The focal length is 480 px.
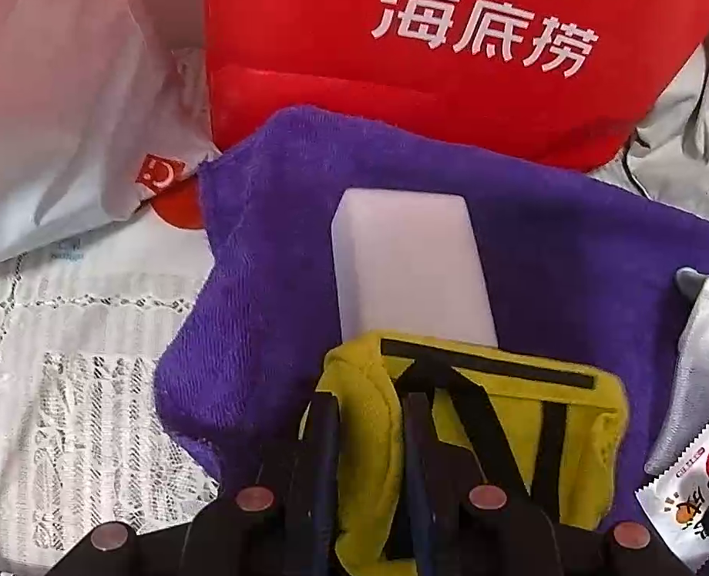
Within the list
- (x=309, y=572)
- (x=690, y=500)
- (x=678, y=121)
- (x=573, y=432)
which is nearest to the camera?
(x=309, y=572)

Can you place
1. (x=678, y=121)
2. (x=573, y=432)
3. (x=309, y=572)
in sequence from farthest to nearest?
(x=678, y=121)
(x=573, y=432)
(x=309, y=572)

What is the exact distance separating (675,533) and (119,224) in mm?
291

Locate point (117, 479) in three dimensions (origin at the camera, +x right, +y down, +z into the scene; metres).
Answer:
(-0.086, 0.069, 0.146)

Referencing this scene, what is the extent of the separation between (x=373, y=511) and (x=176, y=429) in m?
0.060

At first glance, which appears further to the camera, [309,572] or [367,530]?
[367,530]

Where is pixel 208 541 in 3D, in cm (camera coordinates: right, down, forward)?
(-2.4, 4.0, 6.6)

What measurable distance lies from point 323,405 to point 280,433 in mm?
34

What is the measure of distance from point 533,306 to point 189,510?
6.61 inches

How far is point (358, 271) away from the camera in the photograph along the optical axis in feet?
0.508

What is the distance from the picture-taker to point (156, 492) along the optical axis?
5.80 inches

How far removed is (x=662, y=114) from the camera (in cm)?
23.8

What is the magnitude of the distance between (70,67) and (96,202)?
5.7 centimetres

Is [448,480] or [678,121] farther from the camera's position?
[678,121]

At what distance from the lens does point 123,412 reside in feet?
0.518

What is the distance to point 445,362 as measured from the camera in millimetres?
136

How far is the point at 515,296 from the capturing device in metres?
0.207

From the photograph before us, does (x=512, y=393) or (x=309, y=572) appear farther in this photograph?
(x=512, y=393)

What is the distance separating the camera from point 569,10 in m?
0.153

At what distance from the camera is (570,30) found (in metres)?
0.162

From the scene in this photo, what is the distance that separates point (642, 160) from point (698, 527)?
0.763 feet

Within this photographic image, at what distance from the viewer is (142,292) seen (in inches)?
7.12

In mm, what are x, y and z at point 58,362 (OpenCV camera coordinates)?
(-117, 29, 159)
